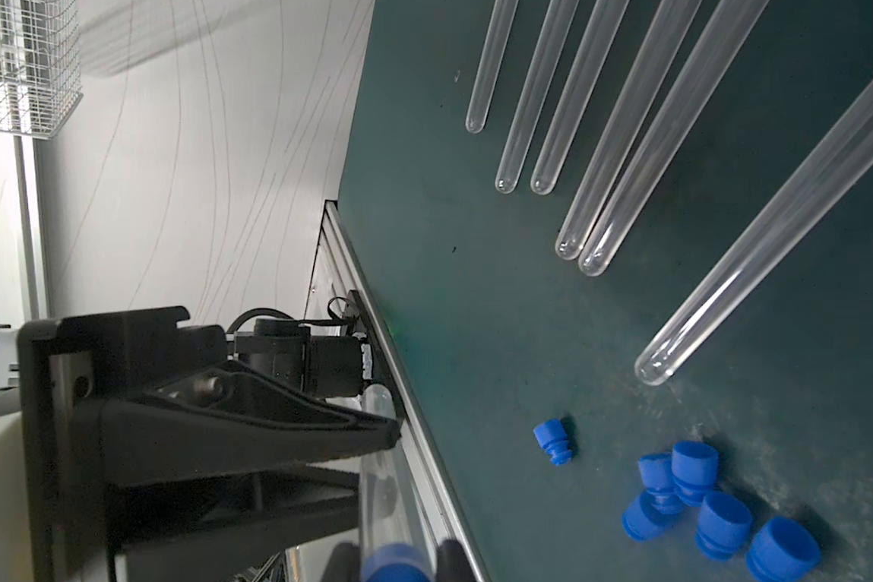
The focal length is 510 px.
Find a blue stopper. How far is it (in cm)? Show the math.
Pixel: (786, 548)
Endpoints: (757, 578), (806, 529)
Apparent span = sqrt((806 - 757)^2 + (578 - 529)^2) = 69 px
True span: about 2.2 cm
Distance from the camera = focal length * true span / apparent span = 510 * 2.2 / 69 = 16.3 cm
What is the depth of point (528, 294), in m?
0.316
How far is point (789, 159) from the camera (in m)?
0.184
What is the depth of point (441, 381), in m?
0.413
